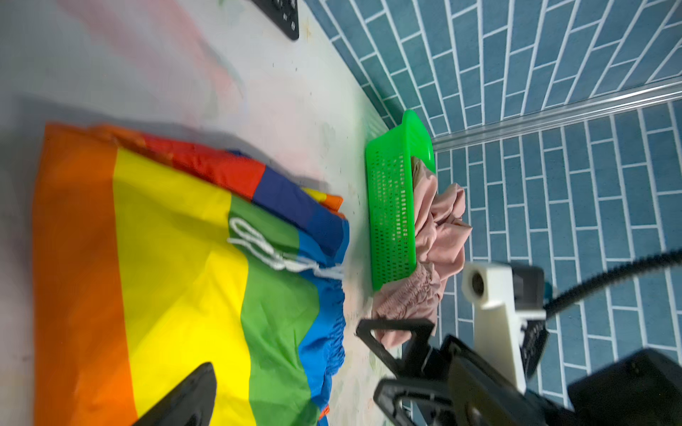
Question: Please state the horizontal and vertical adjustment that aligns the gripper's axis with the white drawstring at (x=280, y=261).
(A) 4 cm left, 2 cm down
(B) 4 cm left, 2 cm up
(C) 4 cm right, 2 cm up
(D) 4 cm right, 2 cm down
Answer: A

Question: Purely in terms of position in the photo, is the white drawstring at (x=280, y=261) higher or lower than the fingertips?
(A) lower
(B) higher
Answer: B

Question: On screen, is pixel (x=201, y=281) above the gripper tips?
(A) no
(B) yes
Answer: B

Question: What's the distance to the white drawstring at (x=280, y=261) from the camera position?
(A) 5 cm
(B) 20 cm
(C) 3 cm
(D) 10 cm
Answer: B

